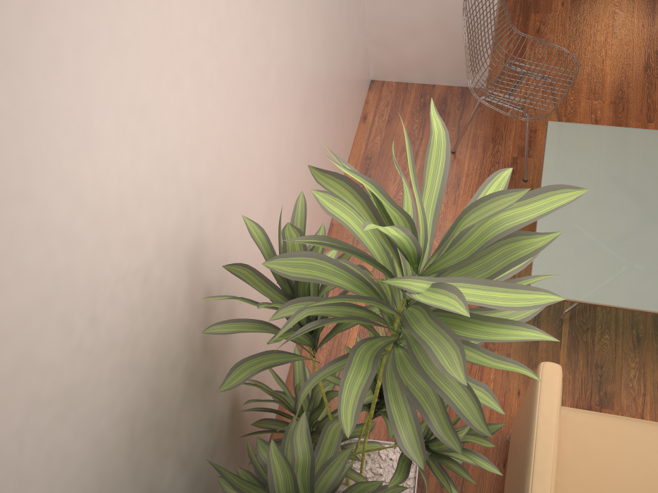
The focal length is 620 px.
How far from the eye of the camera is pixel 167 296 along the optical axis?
1707 mm

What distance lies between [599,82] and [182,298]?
10.1 ft

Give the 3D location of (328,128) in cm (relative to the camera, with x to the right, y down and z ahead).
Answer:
(0, -59, 319)

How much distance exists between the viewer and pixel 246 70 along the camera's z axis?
208 centimetres

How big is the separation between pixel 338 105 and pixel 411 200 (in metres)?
2.05

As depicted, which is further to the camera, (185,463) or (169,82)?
(185,463)

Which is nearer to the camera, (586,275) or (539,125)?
(586,275)

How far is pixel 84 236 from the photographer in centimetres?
132

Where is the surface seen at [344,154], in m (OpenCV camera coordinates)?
(0.09, -0.52, 3.61)

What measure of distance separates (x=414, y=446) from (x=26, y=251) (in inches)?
34.4

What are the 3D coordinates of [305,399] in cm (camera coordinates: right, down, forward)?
(-9, 58, 230)

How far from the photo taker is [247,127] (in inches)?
84.1

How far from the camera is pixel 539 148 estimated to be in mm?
3608

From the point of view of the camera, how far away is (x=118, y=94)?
4.57 feet

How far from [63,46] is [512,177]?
2.77 meters

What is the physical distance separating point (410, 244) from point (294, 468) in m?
0.70

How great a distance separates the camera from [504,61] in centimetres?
401

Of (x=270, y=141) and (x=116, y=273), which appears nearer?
(x=116, y=273)

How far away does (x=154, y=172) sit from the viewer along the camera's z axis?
5.16 ft

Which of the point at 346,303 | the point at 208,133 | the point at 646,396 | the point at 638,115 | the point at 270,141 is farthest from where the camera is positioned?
the point at 638,115

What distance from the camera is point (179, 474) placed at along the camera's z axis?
75.5 inches

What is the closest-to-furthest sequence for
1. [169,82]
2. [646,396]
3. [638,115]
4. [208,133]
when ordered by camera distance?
[169,82] → [208,133] → [646,396] → [638,115]

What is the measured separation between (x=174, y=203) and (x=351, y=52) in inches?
80.9
